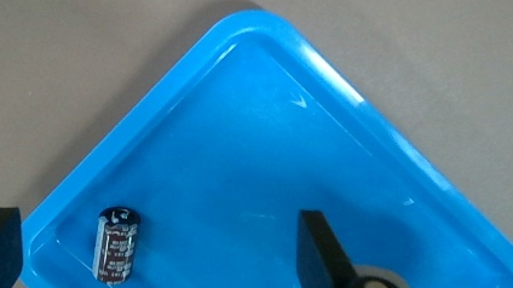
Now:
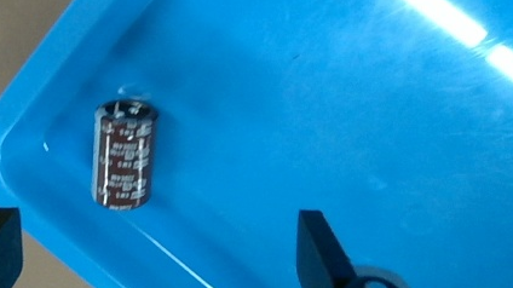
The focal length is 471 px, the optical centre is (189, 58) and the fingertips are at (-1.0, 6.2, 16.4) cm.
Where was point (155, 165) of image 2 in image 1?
[137, 254]
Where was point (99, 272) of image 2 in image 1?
out of view
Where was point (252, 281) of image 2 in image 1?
out of view
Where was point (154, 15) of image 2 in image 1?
[141, 153]
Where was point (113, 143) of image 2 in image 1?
[112, 240]
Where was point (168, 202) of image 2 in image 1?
[146, 279]
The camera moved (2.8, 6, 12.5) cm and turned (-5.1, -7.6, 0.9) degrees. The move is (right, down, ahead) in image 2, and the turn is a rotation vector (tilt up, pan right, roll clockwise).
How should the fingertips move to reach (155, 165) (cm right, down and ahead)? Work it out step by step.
In image 1: (137, 254)
Lens distortion: small
With the camera's turn undone = (137, 254) rotated by (5.1, 7.6, -0.9) degrees = (203, 206)
Parallax in x = 203 − 155 = 48 px
Pixels from centre = 203 − 189 = 14 px
Depth = (focal length × move right − pixels from centre × move ahead) ÷ parallax = (471 × 2.8 − 14 × 12.5) ÷ 48 = (1318.8 − 175) ÷ 48 = 1143.8 ÷ 48 = 23.8 cm
Right of the camera = (x − centre x) × depth ÷ focal length = (155 − 189) × 23.8 ÷ 471 = -1.7 cm
Down from the camera = (y − centre y) × depth ÷ focal length = (165 − 58) × 23.8 ÷ 471 = 5.4 cm
Offset = (right, down, depth) − fingertips = (-1.7, 5.4, 23.8) − (-1.0, 6.2, 16.4) = (-0.7, -0.8, 7.4) cm
Between the fingers? no
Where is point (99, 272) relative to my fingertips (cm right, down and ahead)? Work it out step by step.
In image 1: out of view, so can't triangulate
Estimated depth ≈ 23.2 cm
Right of the camera ≈ -4.4 cm
Down from the camera ≈ 10.7 cm
Offset = (right, down, depth) − fingertips = (-4.4, 10.7, 23.2) − (-1.0, 6.2, 16.4) = (-3.4, 4.5, 6.8) cm
Between the fingers? no
